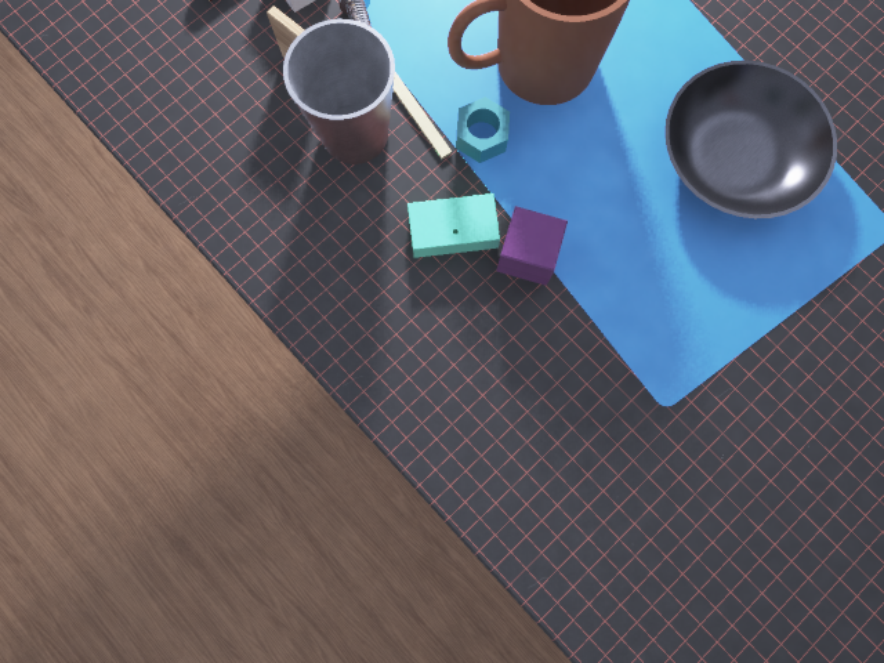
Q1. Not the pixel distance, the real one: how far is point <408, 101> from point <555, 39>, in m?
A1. 0.132

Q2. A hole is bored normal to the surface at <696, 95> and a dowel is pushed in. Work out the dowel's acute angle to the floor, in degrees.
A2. 42

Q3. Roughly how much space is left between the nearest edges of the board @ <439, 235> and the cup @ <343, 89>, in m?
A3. 0.049

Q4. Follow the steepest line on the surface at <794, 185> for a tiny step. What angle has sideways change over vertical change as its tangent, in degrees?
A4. 48

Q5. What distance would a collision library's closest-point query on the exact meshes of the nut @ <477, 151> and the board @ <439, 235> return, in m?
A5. 0.033

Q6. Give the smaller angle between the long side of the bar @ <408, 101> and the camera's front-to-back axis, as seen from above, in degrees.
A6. 34

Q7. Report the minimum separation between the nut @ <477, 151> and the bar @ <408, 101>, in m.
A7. 0.005

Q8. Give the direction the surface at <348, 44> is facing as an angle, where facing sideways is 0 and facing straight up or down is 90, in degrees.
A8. 7

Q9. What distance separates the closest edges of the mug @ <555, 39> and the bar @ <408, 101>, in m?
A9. 0.044

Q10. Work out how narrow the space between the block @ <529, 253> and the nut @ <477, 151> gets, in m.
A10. 0.054

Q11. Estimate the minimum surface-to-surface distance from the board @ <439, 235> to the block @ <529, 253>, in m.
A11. 0.004

